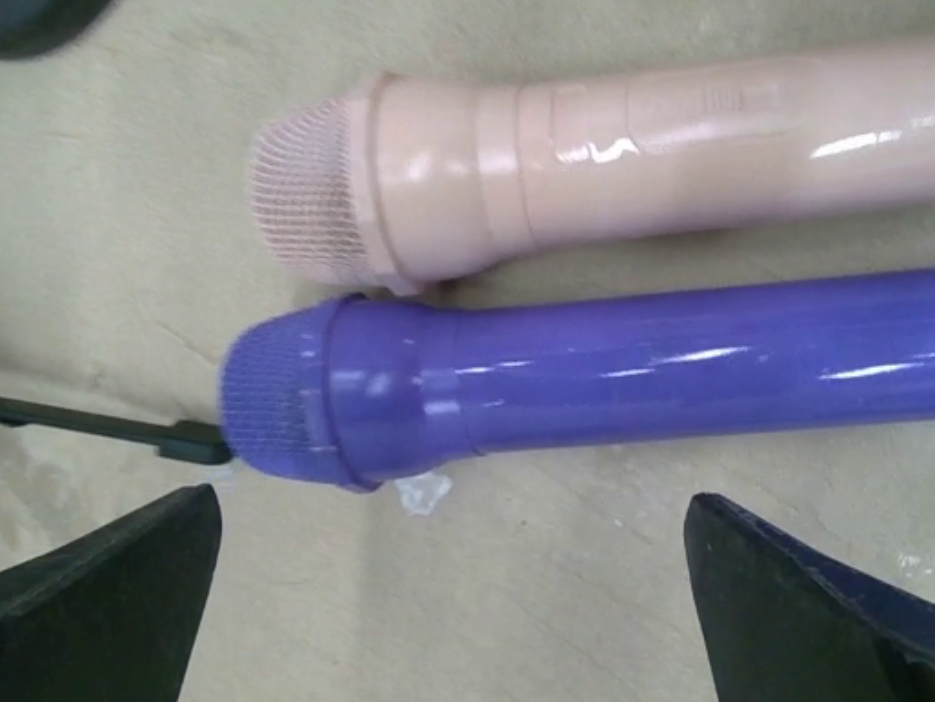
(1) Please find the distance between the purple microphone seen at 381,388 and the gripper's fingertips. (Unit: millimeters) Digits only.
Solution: 39
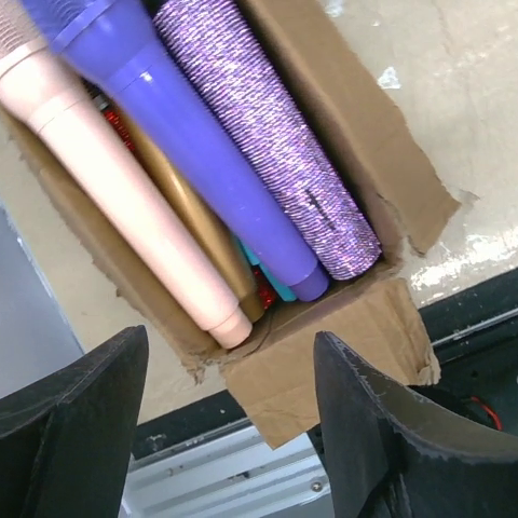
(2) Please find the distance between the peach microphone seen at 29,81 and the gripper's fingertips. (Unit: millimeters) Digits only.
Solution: 179
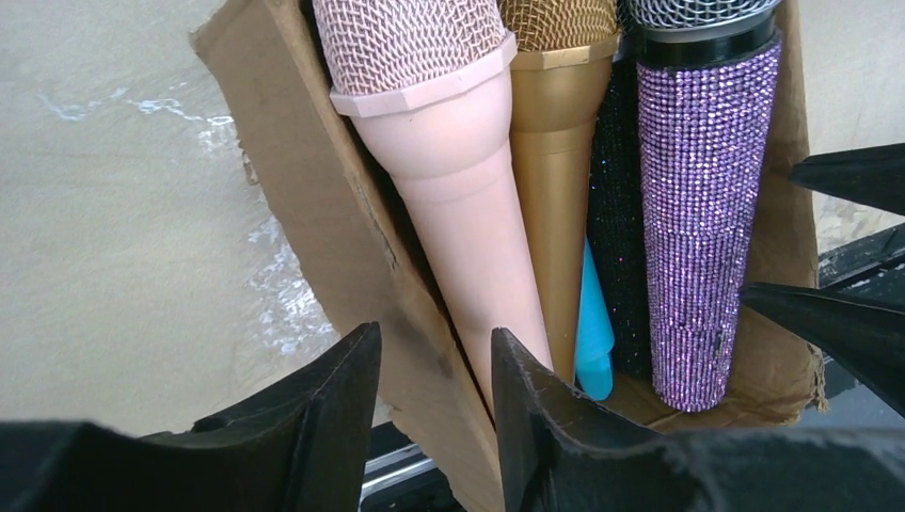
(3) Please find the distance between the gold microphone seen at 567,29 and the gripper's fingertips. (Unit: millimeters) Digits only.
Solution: 98
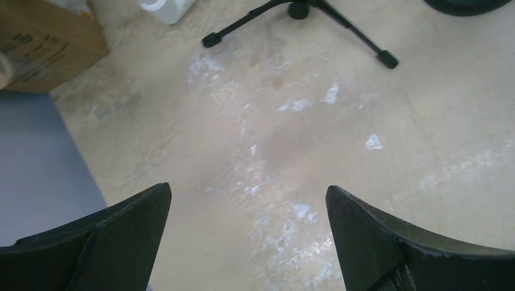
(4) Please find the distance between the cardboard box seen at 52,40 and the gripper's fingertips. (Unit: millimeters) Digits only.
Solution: 284
